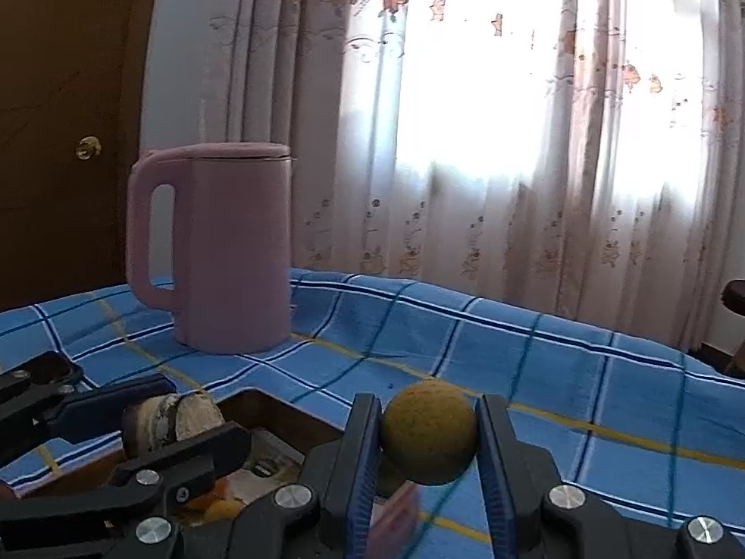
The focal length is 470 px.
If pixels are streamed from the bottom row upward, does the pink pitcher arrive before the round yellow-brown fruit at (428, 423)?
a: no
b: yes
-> a
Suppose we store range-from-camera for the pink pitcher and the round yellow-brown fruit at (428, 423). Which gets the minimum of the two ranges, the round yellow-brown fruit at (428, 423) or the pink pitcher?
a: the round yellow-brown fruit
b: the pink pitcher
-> a
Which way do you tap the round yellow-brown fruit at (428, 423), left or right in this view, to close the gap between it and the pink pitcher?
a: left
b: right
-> a
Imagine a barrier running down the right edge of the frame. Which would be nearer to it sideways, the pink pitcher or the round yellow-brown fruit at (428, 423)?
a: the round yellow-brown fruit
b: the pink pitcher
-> a
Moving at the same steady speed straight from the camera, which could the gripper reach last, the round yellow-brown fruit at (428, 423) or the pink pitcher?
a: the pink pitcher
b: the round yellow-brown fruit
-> a
